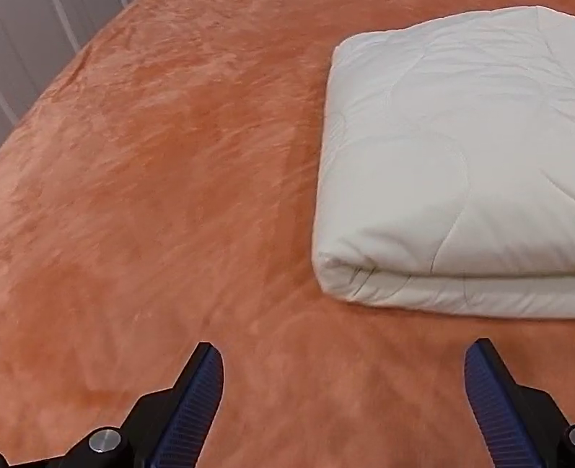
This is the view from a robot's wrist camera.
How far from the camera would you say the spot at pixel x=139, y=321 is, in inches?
The depth is 13.0 in.

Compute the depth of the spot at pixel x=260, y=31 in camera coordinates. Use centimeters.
It's about 60.0 cm away.

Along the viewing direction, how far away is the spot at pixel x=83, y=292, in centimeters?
35.6 cm, roughly.

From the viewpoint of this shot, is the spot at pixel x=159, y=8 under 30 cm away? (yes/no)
no

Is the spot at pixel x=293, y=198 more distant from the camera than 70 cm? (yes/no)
no

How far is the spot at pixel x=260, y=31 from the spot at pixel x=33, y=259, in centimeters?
It comes to 43.1 cm.

